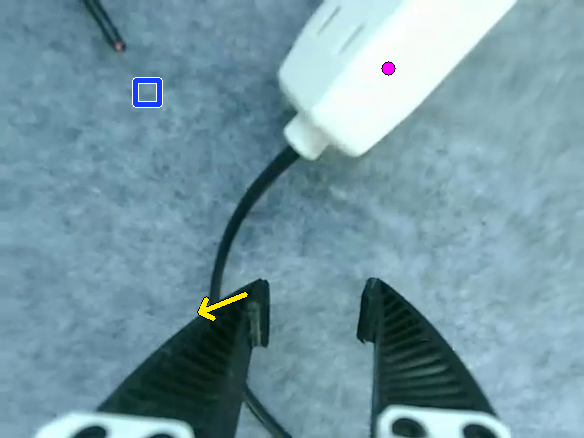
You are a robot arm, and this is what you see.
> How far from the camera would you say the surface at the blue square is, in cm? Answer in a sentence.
Measured from the camera, the surface at the blue square is 11.4cm away.
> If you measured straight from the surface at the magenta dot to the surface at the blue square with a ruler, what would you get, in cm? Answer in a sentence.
In the real scene, the surface at the magenta dot and the surface at the blue square are separated by 6.7cm, point to point.
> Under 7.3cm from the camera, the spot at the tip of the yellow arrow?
nope
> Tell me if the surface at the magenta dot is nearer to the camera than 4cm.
nope
